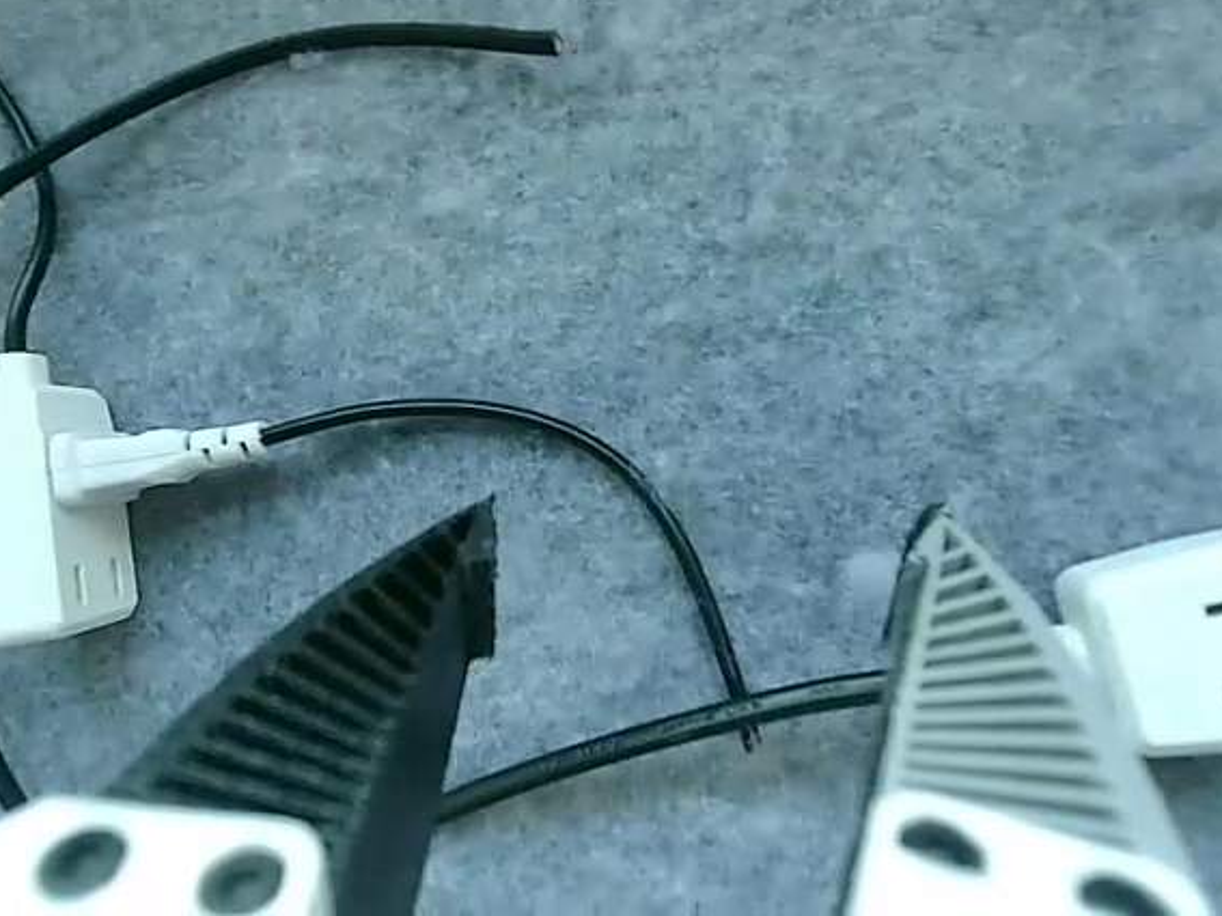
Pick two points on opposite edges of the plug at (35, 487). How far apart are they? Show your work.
Physical size ≈ 5.7 cm
Edges: (22, 354), (51, 639)
Size in the image = sqrt((51 - 22)^2 + (639 - 354)^2) = 286 px
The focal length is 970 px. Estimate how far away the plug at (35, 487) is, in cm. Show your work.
Distance = focal length * physical size / size in the image = 970 * 5.7 / 286 = 19.3 cm
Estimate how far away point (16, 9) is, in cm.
22.8
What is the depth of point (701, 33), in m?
0.19
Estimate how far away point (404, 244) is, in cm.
20.0
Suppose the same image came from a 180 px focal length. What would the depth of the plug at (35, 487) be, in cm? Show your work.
Distance = focal length * physical size / size in the image = 180 * 5.7 / 286 = 3.6 cm
